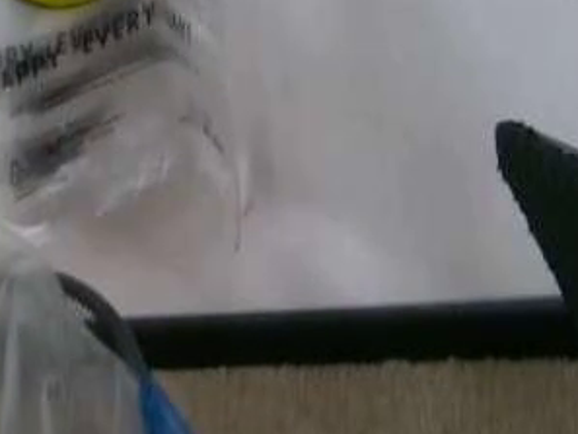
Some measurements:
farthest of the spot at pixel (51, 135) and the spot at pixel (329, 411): spot at pixel (329, 411)
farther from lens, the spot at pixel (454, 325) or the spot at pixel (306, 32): spot at pixel (454, 325)
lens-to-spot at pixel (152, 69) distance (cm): 47
